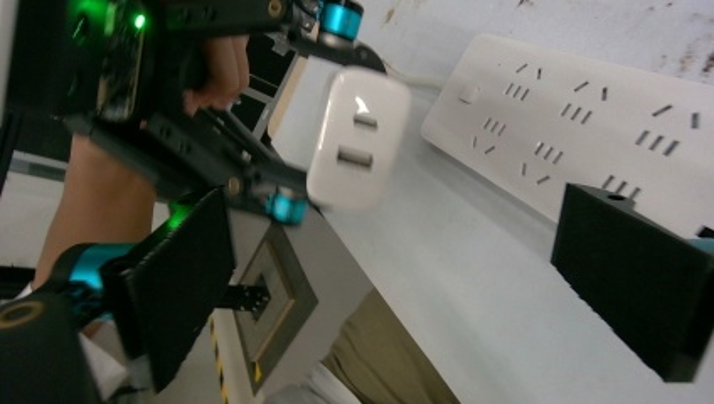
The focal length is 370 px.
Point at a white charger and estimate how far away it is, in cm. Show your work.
Location: (367, 103)
Edge pixels: (342, 208), (376, 72)
Size in pixels = √((376 − 342)² + (208 − 72)²) = 140 px
True size ≈ 5.3 cm
Distance from the camera = focal length × true size ÷ size in pixels = 370 × 5.3 ÷ 140 = 14.0 cm
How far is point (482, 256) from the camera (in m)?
0.252
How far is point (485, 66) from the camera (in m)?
0.252
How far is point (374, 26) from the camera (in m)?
0.422
